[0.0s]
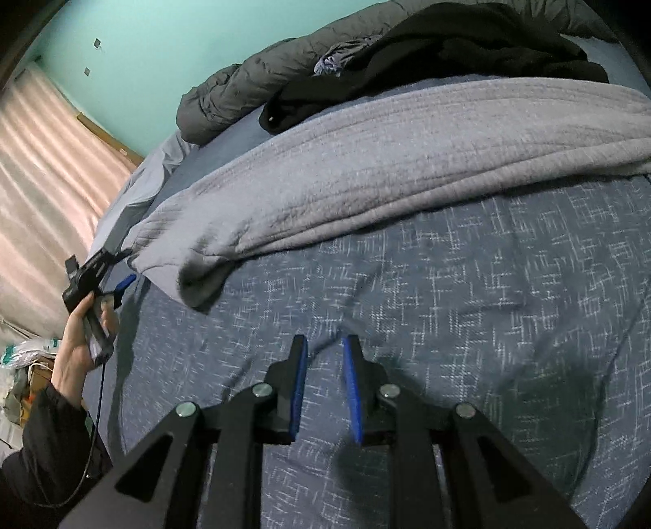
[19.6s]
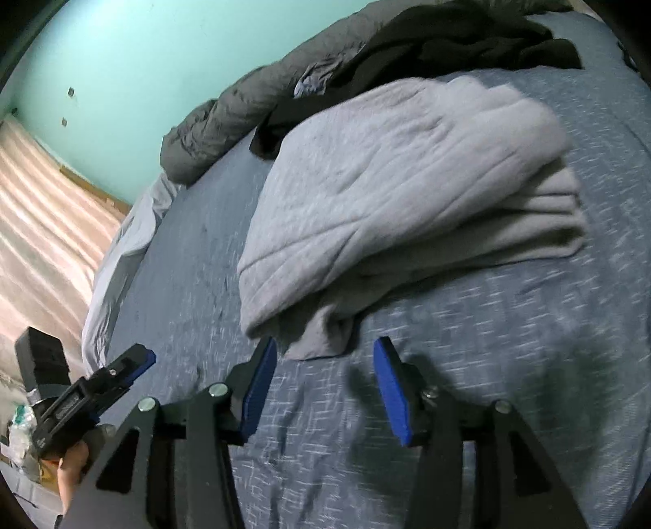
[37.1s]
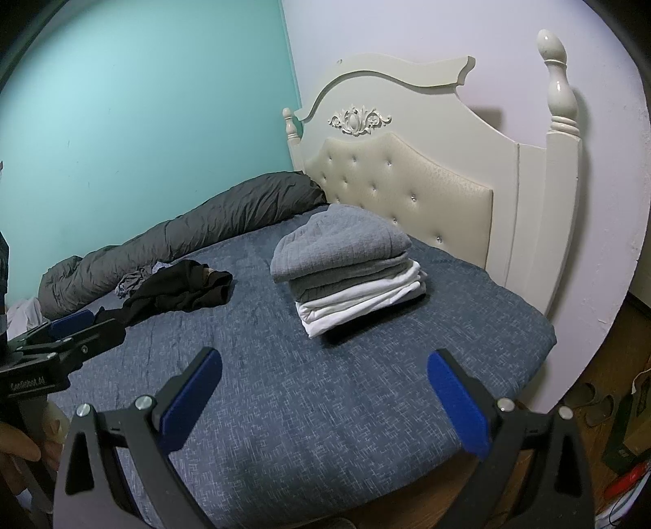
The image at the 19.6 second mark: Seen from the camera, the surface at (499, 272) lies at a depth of 13 cm.
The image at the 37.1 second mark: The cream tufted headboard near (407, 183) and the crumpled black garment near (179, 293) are 77 cm apart.
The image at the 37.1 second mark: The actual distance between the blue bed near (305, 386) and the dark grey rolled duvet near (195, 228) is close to 94 cm.
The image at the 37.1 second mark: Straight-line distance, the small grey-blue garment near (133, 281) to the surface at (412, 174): 113 cm.
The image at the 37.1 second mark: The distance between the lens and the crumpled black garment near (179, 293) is 71 cm.
